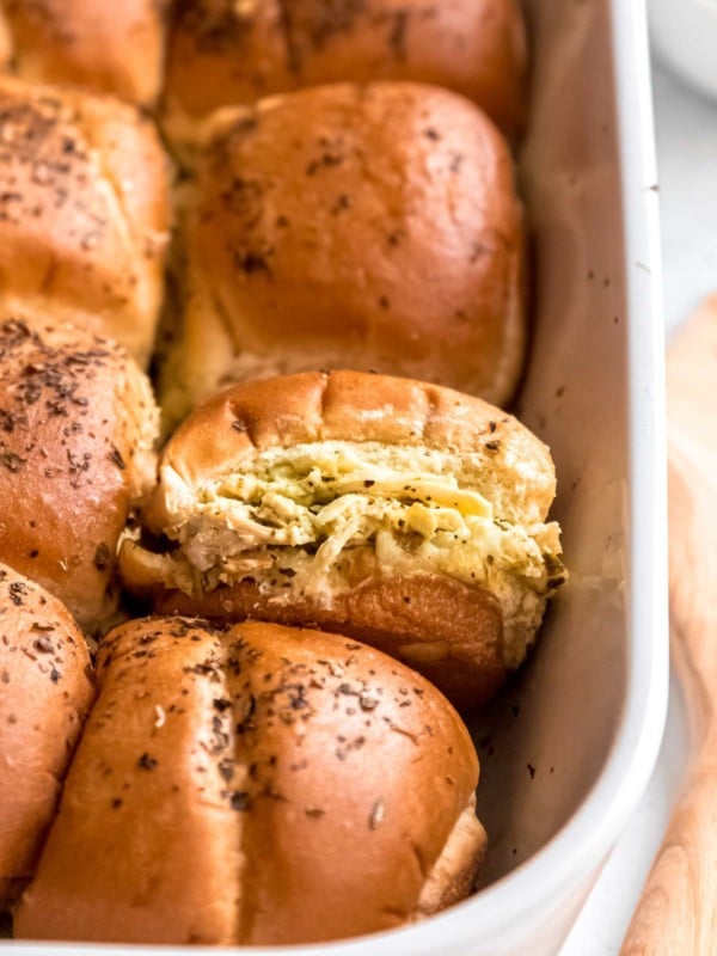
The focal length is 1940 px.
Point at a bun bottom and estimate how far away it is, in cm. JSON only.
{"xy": [386, 625], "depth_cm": 30.2}
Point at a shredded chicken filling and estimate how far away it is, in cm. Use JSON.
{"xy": [363, 532], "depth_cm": 30.0}
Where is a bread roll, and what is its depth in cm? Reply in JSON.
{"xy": [255, 794], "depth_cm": 27.2}
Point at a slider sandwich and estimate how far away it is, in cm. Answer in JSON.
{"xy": [360, 522], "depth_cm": 29.9}
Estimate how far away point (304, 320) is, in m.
0.353
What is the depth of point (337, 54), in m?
0.390
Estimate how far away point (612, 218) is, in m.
0.335
